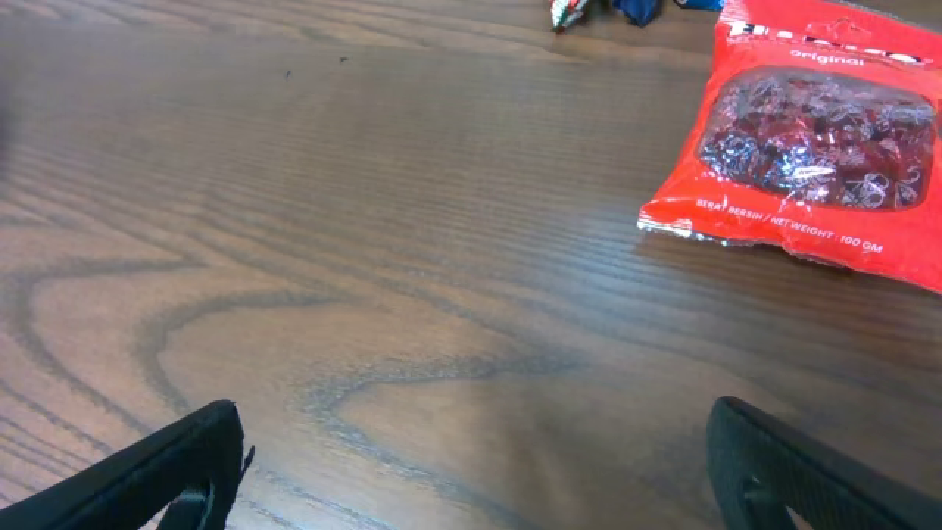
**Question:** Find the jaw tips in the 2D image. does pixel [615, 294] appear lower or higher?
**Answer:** Higher

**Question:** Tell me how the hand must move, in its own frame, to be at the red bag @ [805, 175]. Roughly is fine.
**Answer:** Right: 13 cm, up: 3 cm, forward: 11 cm

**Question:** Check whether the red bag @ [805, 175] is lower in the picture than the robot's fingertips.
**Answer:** No

